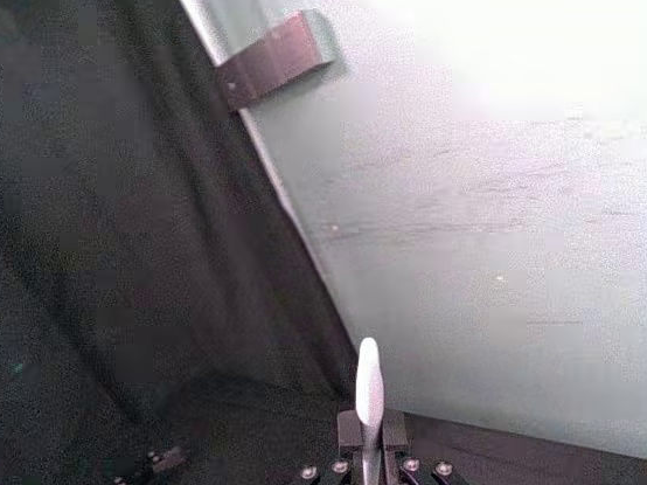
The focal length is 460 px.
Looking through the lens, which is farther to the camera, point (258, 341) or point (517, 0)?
point (258, 341)

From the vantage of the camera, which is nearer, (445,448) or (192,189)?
(445,448)

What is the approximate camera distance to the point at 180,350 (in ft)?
3.265

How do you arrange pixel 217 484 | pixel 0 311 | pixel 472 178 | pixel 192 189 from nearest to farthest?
pixel 217 484, pixel 472 178, pixel 0 311, pixel 192 189

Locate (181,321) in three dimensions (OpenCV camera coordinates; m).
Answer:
(-0.303, 0.170, 0.990)

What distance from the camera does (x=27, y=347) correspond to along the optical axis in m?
0.823

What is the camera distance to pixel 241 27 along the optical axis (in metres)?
0.878

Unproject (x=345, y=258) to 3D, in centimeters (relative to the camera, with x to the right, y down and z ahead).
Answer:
(4.8, 3.6, 101.2)

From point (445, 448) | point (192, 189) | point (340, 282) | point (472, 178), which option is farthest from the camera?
point (340, 282)

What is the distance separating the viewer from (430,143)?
2.484ft

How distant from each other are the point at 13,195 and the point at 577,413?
1.079m

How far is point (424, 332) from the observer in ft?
3.172

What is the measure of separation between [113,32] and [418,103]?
59.0 cm

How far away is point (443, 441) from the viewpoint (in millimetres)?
545

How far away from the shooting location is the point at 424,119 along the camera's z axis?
29.29 inches

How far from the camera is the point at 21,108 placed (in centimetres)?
80.7

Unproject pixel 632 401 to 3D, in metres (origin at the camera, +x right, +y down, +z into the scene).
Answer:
(0.522, 0.269, 0.747)

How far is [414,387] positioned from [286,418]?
444 millimetres

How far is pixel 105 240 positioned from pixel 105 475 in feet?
1.386

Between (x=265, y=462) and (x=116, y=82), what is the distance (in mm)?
730

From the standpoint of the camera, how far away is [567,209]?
2.200 feet

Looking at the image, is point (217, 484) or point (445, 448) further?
point (217, 484)

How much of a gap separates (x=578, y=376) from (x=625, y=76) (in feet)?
1.657
